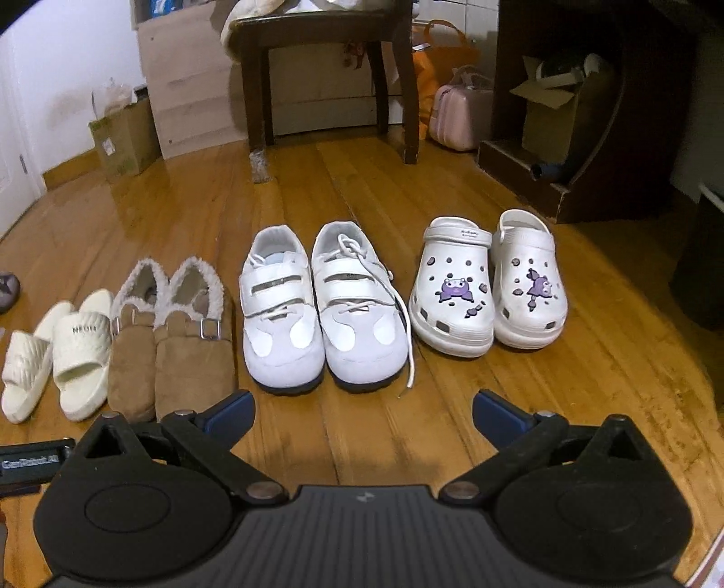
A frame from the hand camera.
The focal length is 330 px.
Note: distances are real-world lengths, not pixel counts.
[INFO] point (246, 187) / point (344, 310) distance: 24.0 in
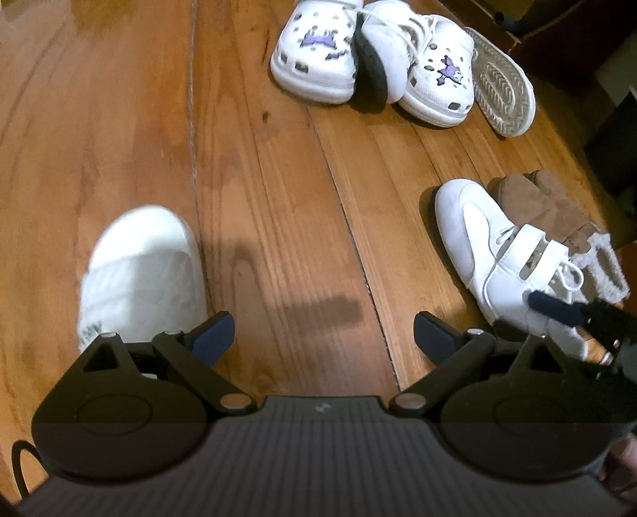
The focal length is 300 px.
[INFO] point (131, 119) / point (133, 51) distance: 6.9 in
